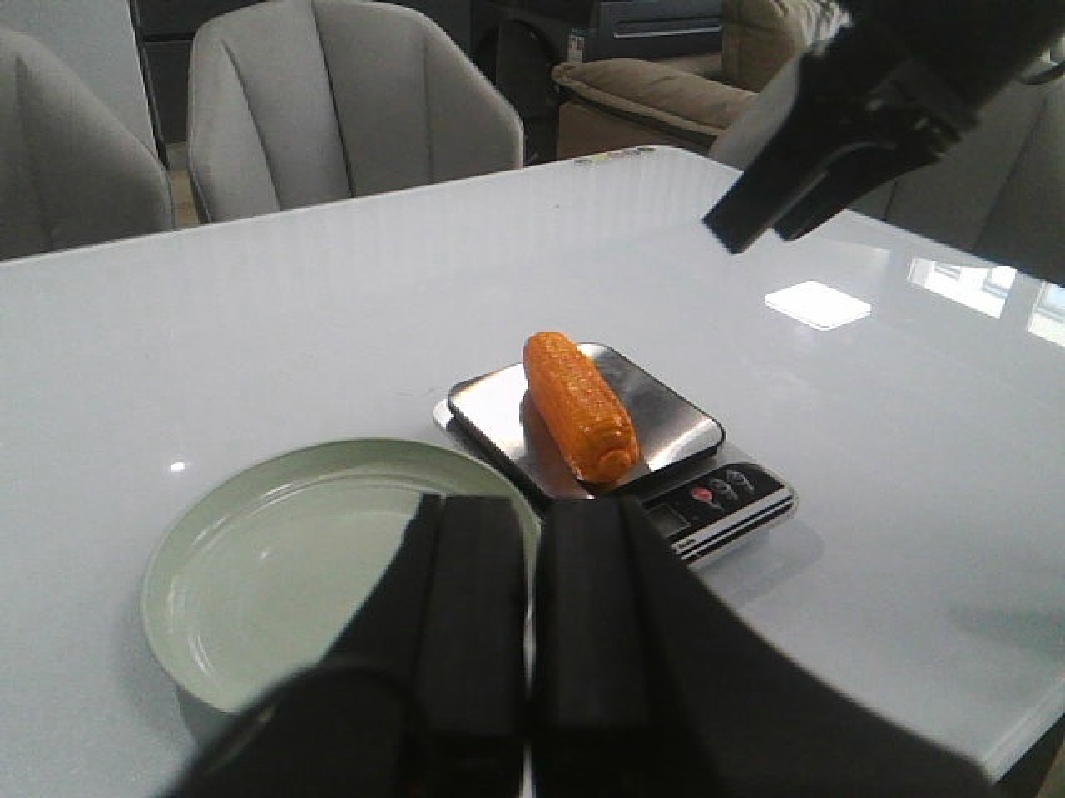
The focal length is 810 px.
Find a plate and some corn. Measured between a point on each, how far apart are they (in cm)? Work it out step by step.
Plate: pixel (260, 574), depth ≈ 42.9 cm
Corn: pixel (586, 416), depth ≈ 44.6 cm
Gap across the image ≈ 19.0 cm
Depth gap = 44.6 - 42.9 = 1.7 cm
Distance = √(gap across the image² + depth gap²) = √(19.0² + 1.7²) = 19.1 cm
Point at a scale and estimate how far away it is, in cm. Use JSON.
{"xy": [704, 497], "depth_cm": 47.3}
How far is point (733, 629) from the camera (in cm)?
8.0
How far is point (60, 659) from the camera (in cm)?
38.8
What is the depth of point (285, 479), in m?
0.480
